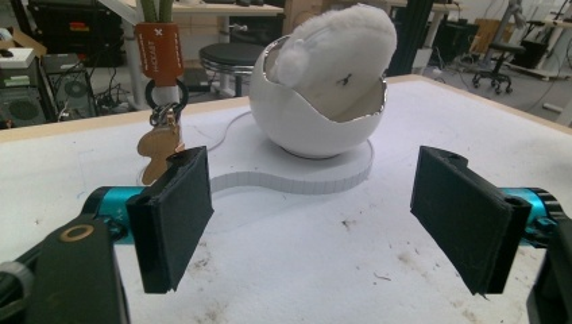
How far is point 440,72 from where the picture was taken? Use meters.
around 3.26 m
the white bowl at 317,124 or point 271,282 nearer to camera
point 271,282
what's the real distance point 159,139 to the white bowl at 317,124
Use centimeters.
around 13 cm
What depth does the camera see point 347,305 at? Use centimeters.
around 18 cm
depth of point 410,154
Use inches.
around 14 in
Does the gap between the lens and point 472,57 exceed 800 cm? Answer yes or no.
no
